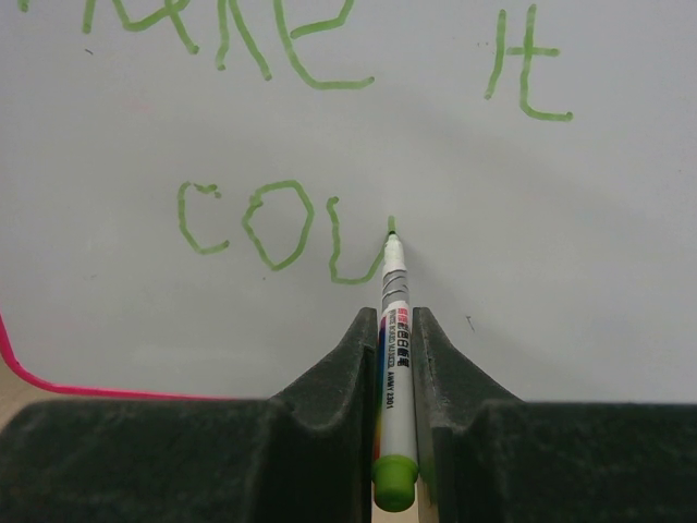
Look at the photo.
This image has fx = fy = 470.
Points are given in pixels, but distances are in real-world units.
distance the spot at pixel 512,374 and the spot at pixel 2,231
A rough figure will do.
About 256 mm apart.
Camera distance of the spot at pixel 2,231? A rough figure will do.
Maybe 228 mm.
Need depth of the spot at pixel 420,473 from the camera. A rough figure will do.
Somewhere near 52 mm.
